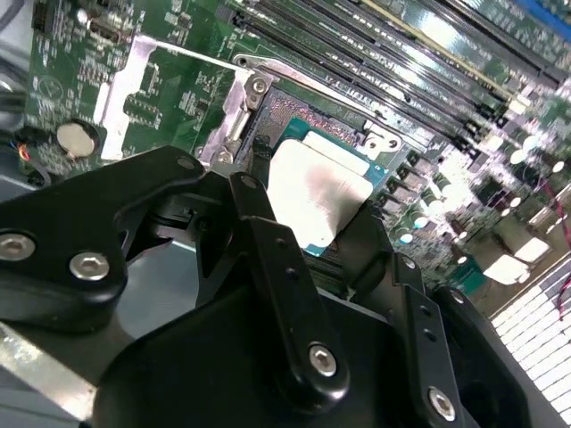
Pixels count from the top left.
Input: i need the depth for the spot at column 137, row 214
Report lengths in inches. Reply in plain English.
Output: The depth is 3.4 inches.
Input: i need the depth for the spot at column 441, row 141
Report lengths in inches. Reply in plain English.
Output: The depth is 7.9 inches.
Input: i need the depth for the spot at column 439, row 234
Report lengths in inches. Reply in plain English.
Output: The depth is 9.4 inches.
Input: i need the depth for the spot at column 336, row 119
Report lengths in inches. Reply in plain English.
Output: The depth is 7.5 inches.
Input: i need the depth for the spot at column 294, row 325
Report lengths in inches. Reply in plain English.
Output: The depth is 2.6 inches.
